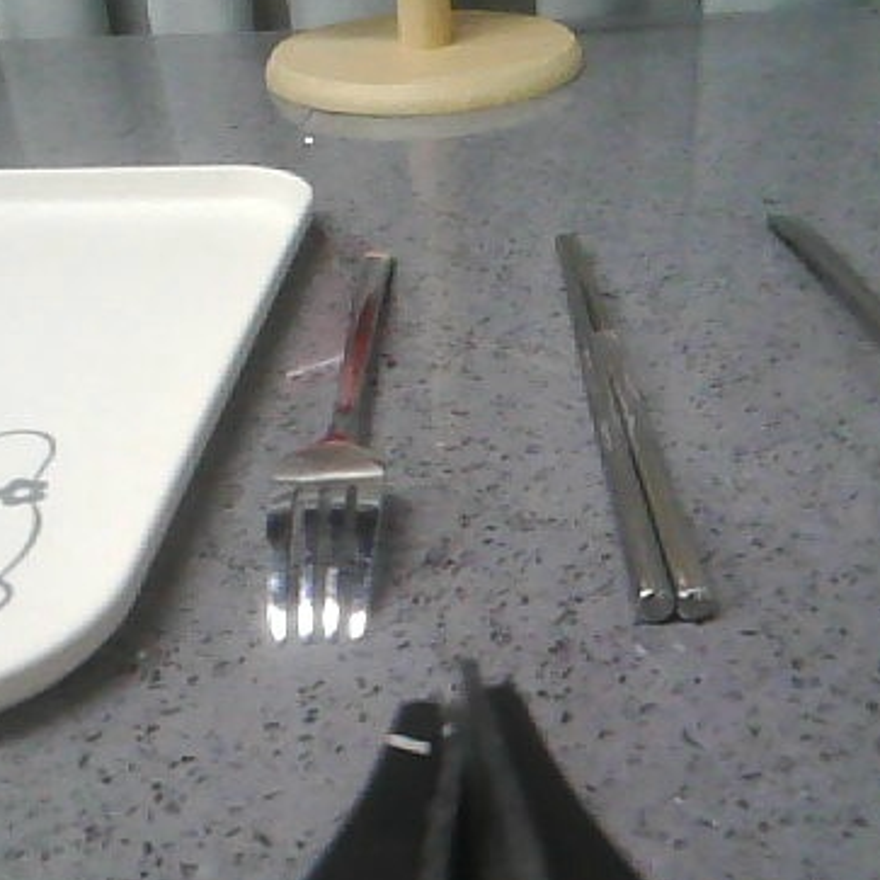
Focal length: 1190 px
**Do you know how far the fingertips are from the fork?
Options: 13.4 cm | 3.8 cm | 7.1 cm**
13.4 cm

